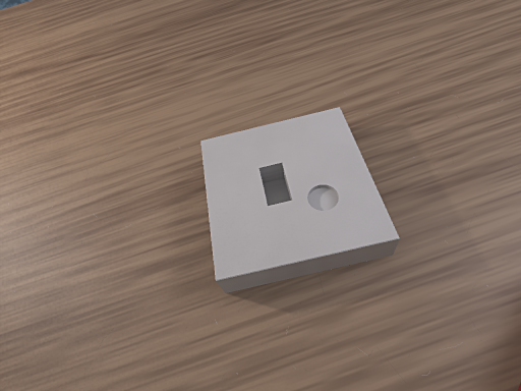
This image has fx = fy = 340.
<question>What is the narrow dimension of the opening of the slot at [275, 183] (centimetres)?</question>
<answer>1.8</answer>
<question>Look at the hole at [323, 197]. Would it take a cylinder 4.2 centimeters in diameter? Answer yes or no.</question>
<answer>no</answer>
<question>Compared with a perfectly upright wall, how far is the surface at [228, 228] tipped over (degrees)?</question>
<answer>90</answer>
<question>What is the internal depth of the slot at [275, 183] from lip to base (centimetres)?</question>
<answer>2.0</answer>
